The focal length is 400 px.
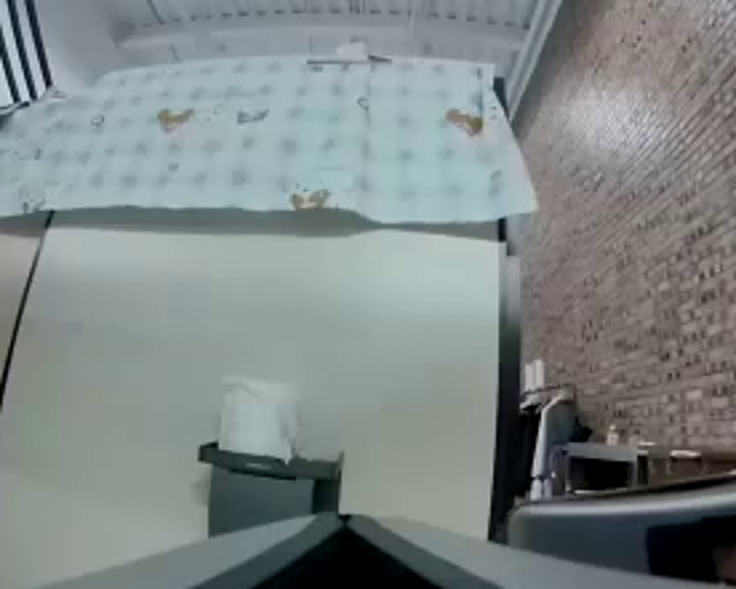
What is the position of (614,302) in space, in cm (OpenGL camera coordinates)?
(177.2, -4.4, -266.6)

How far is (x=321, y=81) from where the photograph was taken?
2.510ft

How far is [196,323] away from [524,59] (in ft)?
16.793

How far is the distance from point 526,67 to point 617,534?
542.9cm

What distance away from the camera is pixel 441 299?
0.616 meters

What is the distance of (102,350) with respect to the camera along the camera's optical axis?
599 millimetres

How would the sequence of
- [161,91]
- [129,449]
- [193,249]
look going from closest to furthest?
[129,449] → [193,249] → [161,91]

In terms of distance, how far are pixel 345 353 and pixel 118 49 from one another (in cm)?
610.3

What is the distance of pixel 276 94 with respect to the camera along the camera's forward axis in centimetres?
75.3

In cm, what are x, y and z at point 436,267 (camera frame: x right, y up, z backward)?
(10.8, 4.3, -63.3)

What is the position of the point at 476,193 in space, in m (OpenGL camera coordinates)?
(0.179, 0.168, -0.649)

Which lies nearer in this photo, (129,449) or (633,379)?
(129,449)

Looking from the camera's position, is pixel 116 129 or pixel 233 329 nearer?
pixel 233 329

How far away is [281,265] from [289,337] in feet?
0.399

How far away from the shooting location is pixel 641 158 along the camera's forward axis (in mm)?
2460

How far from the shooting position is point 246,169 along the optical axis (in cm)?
68.4

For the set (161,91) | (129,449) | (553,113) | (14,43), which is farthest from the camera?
(553,113)

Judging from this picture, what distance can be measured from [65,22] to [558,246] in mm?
5633

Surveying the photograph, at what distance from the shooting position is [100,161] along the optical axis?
2.342ft

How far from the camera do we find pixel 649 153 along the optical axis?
93.18 inches

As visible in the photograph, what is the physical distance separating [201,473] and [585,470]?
102.11 inches

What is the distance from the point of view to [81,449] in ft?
1.782

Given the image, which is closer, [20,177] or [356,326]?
[356,326]
